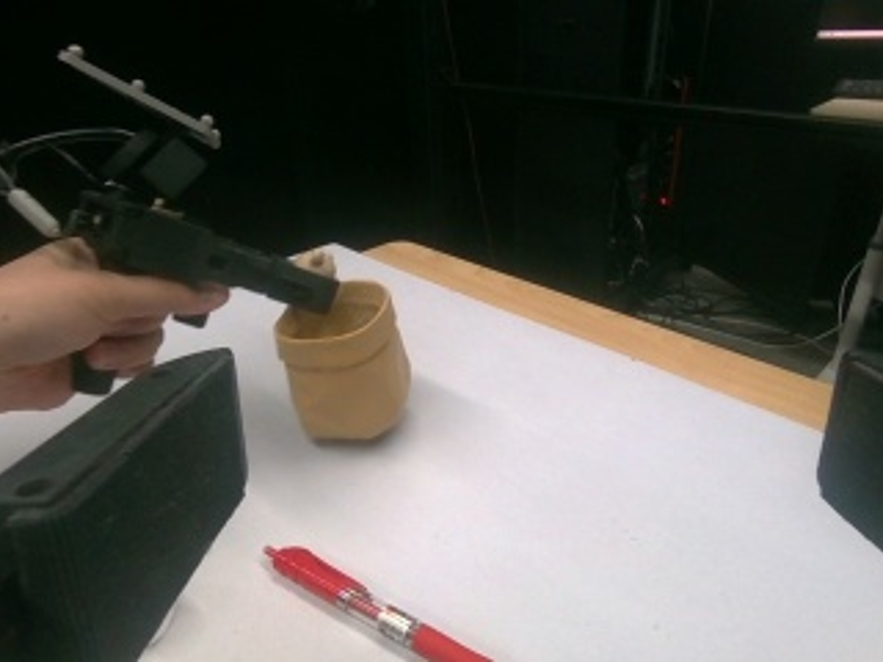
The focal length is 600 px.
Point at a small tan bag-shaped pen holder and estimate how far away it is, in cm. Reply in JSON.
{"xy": [340, 348], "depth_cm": 34.3}
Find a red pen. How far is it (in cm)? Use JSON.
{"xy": [340, 588], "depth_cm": 27.7}
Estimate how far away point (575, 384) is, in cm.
44.3
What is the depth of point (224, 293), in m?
0.33
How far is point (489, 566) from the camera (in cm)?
30.0
